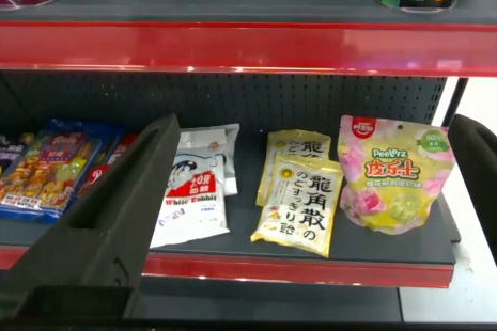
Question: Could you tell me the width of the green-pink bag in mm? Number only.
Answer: 153

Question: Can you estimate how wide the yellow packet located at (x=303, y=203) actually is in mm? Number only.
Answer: 122

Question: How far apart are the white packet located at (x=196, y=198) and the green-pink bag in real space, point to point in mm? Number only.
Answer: 342

